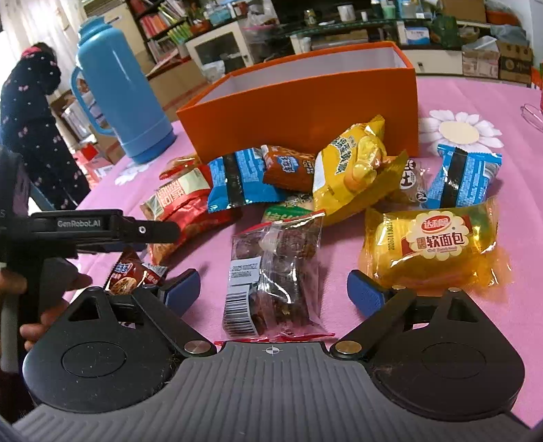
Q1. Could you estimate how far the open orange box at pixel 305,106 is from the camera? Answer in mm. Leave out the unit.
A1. 243

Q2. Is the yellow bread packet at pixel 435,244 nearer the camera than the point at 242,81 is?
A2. Yes.

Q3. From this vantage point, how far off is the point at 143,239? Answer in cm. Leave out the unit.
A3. 17.6

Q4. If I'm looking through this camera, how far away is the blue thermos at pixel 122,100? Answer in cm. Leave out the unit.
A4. 42.2

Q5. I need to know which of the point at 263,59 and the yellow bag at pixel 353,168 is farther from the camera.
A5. point at 263,59

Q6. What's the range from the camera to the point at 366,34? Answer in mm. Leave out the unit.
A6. 1149

